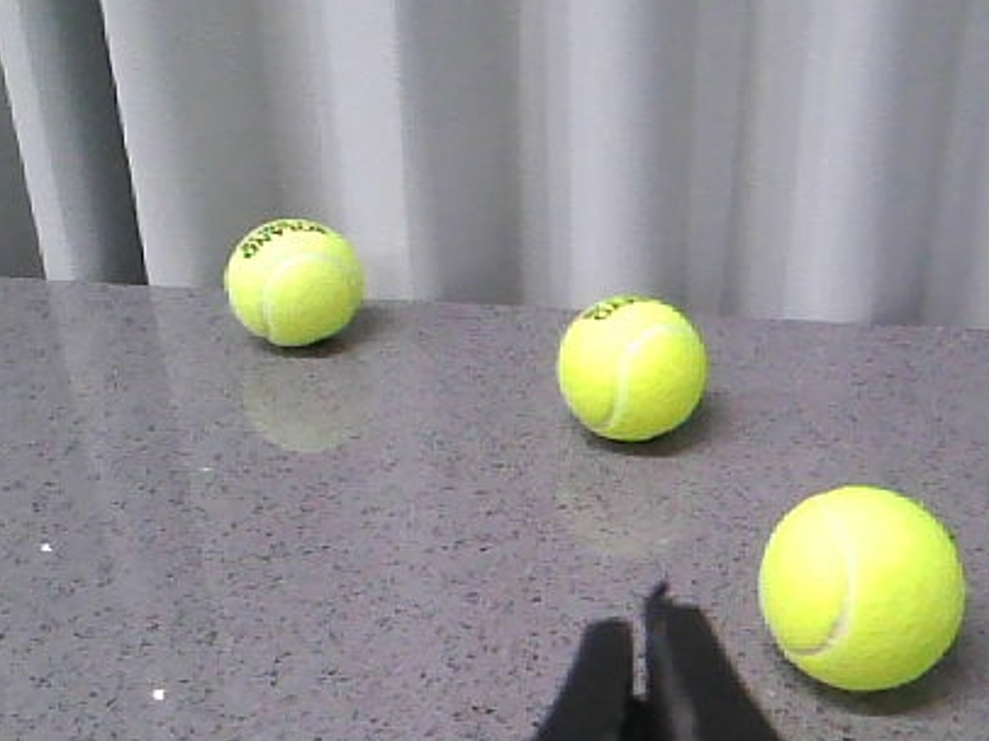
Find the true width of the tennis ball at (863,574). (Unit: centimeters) 6.4cm.
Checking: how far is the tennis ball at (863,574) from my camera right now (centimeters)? 37.4cm.
